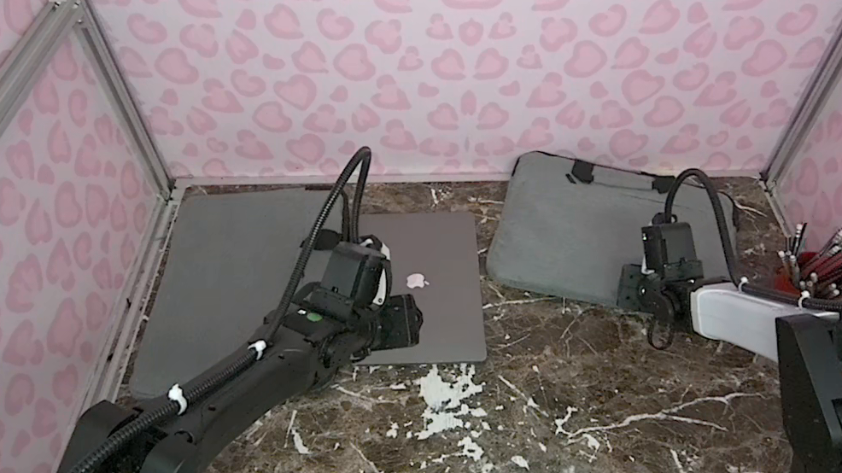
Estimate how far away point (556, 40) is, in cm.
105.5
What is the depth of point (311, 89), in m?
1.122
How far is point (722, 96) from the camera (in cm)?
113.7
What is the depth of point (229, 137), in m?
1.202
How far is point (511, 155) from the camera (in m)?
1.235
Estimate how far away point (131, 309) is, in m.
1.098
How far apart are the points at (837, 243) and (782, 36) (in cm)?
37.2
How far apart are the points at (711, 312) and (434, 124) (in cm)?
63.9
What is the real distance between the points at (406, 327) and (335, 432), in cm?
23.5
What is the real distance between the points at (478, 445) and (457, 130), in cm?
56.8
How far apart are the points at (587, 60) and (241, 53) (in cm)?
58.3
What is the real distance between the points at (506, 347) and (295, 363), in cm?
48.1
